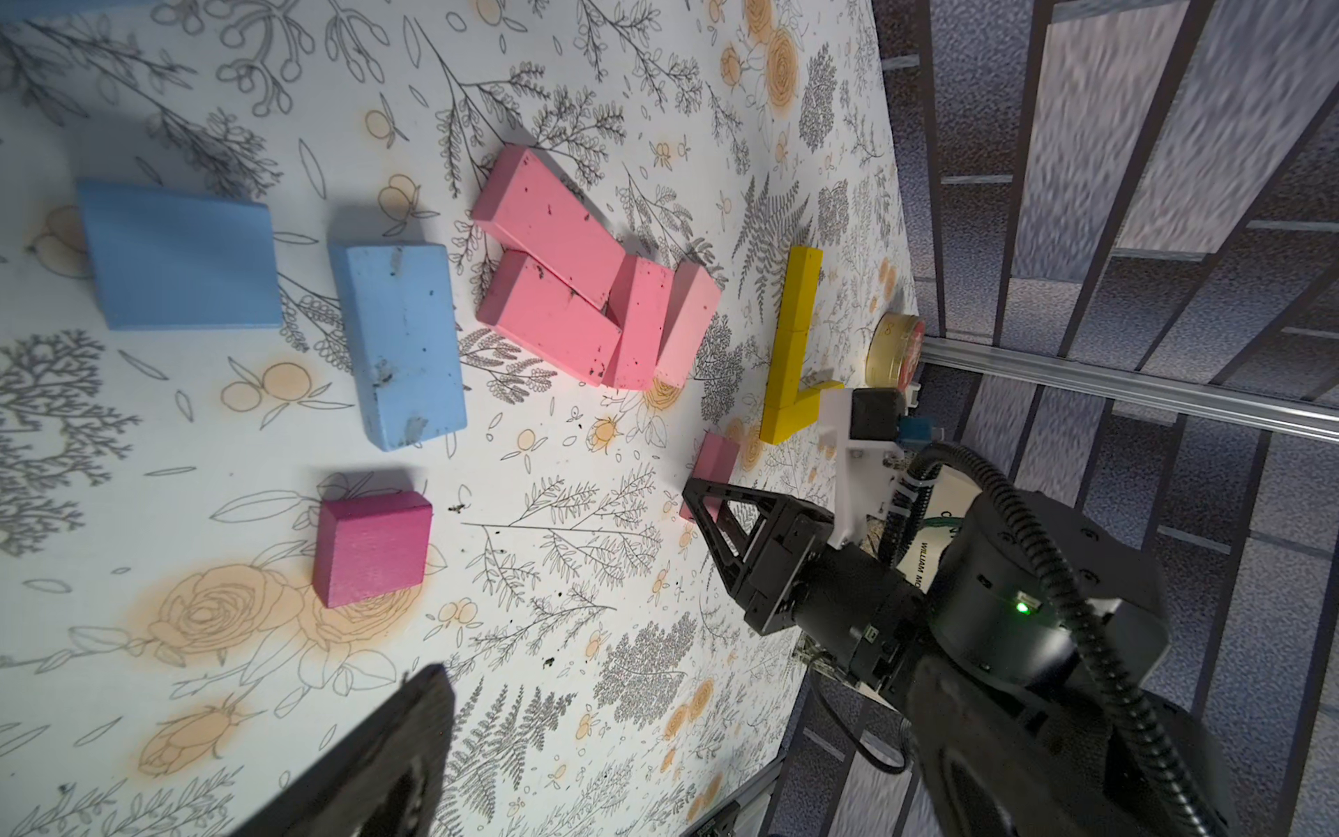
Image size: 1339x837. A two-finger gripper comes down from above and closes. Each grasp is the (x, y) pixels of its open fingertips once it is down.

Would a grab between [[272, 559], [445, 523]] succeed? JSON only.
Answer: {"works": true}

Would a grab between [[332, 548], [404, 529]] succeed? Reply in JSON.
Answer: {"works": false, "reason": "too_narrow"}

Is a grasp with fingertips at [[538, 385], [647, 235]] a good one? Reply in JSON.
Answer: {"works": true}

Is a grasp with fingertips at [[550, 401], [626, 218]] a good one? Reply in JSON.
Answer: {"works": true}

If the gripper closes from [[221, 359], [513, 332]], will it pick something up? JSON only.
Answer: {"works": false, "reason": "blocked"}

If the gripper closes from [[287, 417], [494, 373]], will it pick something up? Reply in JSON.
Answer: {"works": true}

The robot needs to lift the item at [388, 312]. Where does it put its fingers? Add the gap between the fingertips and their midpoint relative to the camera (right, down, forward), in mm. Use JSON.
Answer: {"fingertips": [[368, 190], [422, 465]], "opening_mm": 87, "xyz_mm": [-92, -23, 156]}

